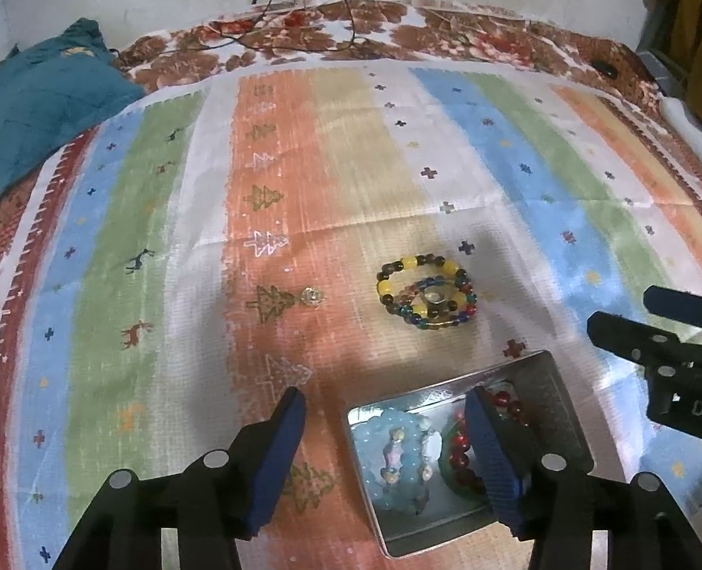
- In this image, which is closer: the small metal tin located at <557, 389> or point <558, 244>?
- the small metal tin located at <557, 389>
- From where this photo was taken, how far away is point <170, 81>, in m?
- 0.543 m
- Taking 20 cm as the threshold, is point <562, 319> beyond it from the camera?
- yes
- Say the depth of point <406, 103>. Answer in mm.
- 476 mm
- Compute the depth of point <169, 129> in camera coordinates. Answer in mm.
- 446 mm
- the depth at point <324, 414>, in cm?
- 23.5 cm
